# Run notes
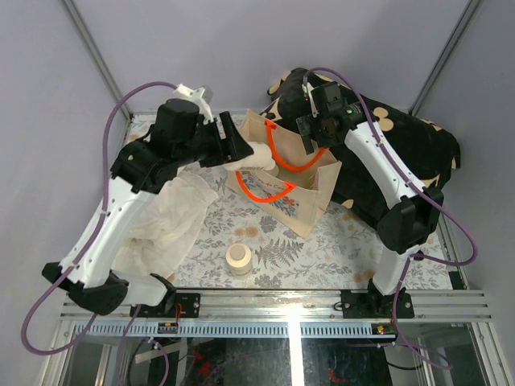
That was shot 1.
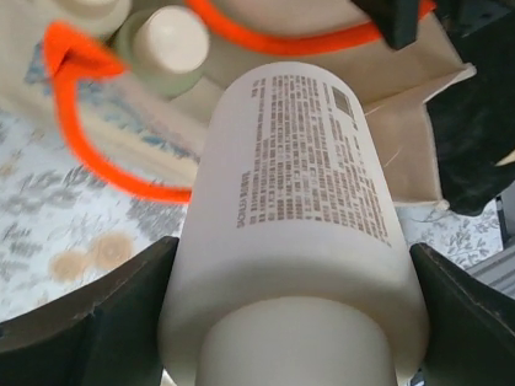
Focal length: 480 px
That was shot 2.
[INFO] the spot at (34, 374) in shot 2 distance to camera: 71 millimetres
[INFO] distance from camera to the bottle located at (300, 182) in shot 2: 129 millimetres
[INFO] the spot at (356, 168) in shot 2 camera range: 142 millimetres
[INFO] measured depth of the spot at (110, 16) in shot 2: 332 millimetres
